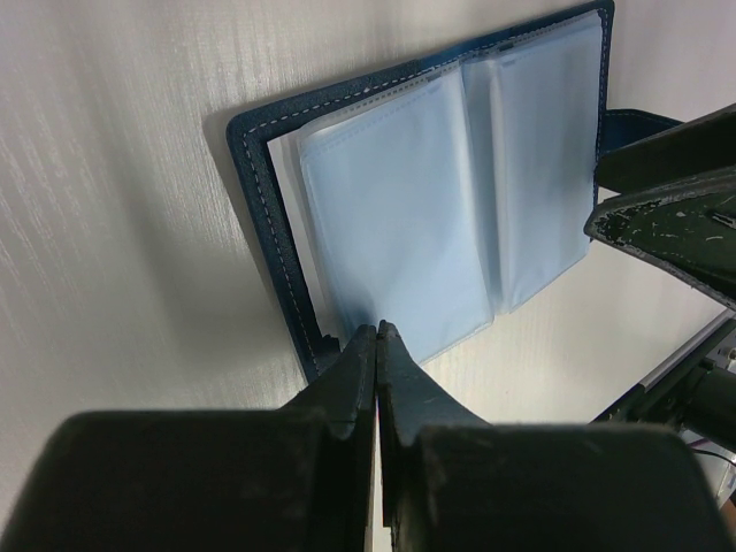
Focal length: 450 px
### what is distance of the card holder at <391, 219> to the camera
137 mm.

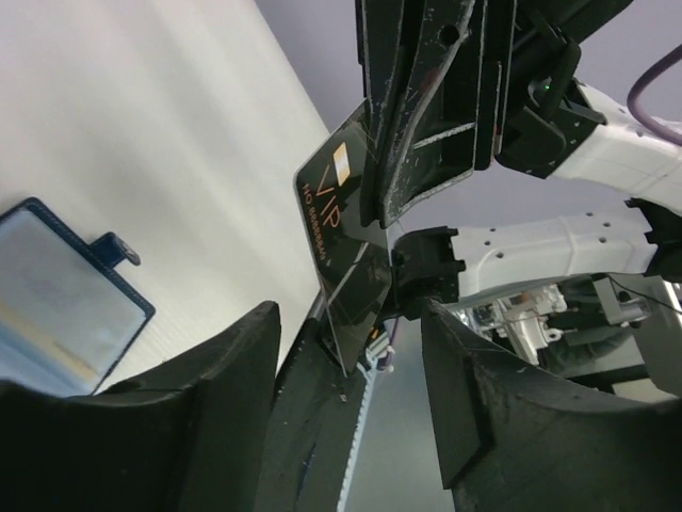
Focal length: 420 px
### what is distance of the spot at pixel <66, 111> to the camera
288 mm.

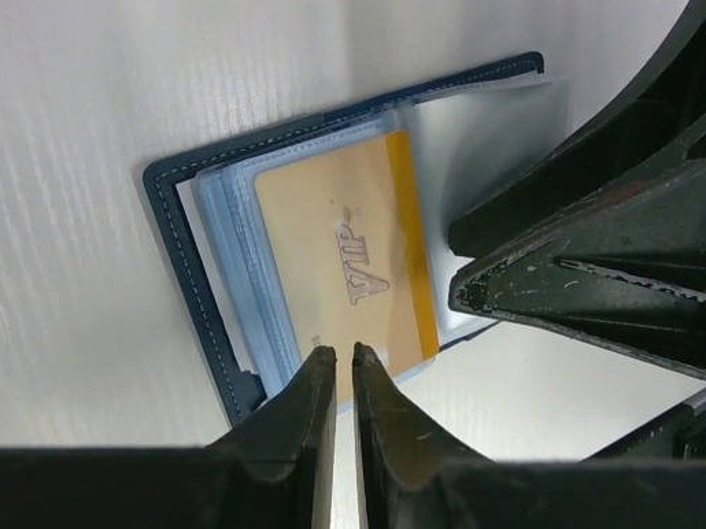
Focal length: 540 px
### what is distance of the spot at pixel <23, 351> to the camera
139 mm.

